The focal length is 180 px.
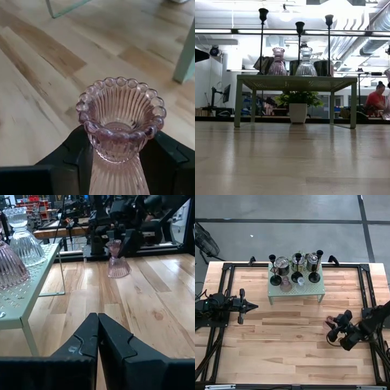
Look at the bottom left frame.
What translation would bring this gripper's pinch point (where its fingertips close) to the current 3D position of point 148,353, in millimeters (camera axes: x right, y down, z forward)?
(16, 1, -49)

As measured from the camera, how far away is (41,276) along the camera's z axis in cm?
26.3

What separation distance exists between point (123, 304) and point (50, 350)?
205 millimetres

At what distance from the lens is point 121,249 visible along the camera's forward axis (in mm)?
466

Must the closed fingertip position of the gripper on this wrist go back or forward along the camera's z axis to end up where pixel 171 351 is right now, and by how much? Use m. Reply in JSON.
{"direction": "forward", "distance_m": 0.182}

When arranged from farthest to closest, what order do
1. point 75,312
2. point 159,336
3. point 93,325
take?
point 75,312 → point 159,336 → point 93,325

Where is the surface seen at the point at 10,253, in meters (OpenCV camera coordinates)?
(-0.130, -0.058, 0.253)

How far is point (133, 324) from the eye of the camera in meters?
0.356

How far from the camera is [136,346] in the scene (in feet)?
0.217

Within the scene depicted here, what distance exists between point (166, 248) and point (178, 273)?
0.303 m

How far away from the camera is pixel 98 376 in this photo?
25.5 centimetres

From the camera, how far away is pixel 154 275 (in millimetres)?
566

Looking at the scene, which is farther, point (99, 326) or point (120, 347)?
point (99, 326)

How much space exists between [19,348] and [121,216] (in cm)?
40.3

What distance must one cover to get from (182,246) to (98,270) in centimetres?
46.1

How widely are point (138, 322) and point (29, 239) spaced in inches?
10.66

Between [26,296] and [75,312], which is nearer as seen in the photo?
[26,296]

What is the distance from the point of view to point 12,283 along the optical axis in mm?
243

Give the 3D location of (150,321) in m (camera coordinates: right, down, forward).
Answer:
(0.107, 0.059, 0.363)

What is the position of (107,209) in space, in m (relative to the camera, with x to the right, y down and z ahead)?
(0.036, -0.305, 0.654)

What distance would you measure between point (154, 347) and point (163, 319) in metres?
0.084

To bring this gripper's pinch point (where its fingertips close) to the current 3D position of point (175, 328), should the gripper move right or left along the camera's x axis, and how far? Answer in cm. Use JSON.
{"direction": "right", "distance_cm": 14.5}

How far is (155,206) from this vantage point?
18.48 inches

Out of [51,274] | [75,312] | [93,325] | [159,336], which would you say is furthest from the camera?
[51,274]

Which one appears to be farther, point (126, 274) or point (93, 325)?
point (126, 274)

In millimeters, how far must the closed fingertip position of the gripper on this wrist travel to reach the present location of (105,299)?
339

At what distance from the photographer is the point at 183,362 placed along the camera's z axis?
0.119ft
